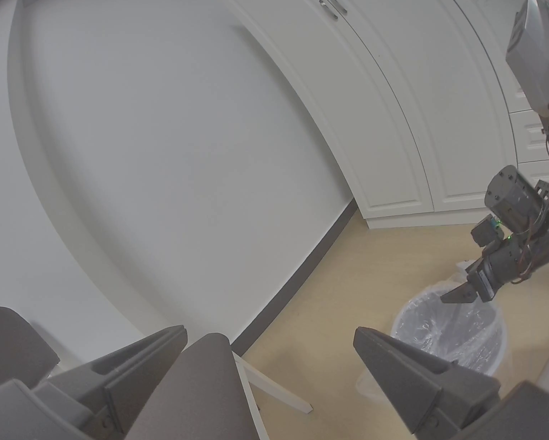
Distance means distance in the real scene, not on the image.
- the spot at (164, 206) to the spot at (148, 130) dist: 0.324 meters.
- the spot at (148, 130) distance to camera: 0.618 meters.
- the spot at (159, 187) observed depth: 0.635 meters.
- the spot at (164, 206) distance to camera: 0.640 meters.
